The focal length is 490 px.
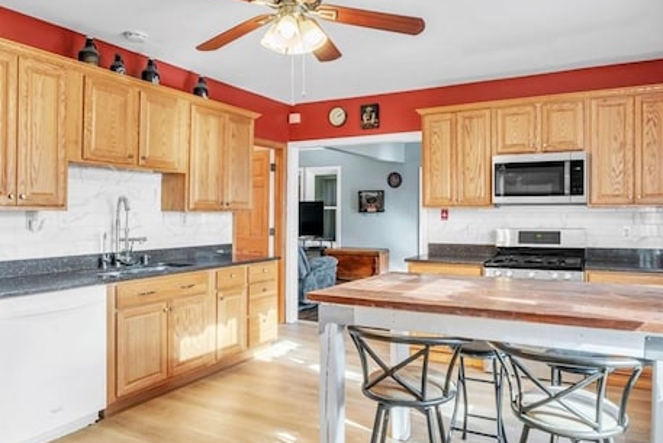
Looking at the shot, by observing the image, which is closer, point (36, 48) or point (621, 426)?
point (621, 426)

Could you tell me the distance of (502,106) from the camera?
421 cm

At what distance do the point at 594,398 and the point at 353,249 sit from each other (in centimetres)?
712

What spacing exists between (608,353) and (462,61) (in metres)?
2.94

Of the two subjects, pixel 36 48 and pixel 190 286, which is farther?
pixel 190 286

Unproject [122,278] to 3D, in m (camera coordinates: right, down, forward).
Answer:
(-1.35, 0.36, 3.28)

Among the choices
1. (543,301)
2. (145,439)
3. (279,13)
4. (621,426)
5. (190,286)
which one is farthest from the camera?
(190,286)

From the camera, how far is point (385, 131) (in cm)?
512

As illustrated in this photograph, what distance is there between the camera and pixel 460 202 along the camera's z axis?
443 centimetres

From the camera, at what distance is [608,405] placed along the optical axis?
70.8 inches

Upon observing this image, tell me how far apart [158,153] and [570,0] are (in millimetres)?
3032

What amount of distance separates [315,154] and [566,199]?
622 cm

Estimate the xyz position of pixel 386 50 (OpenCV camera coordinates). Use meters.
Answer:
(0.43, -1.33, 3.75)

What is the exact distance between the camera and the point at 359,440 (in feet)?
9.41

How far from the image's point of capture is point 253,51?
3855 millimetres

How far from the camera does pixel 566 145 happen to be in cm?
397

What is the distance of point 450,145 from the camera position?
14.6 feet

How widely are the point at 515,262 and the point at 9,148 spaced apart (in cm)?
369

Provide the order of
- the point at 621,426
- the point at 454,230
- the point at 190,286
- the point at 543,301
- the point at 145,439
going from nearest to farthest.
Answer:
the point at 621,426, the point at 543,301, the point at 145,439, the point at 190,286, the point at 454,230

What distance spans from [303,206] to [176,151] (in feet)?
16.6

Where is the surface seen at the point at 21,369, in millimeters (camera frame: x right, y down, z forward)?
(-1637, 781, 2719)

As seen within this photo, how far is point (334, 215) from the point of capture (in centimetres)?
950

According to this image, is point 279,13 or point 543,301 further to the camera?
point 279,13
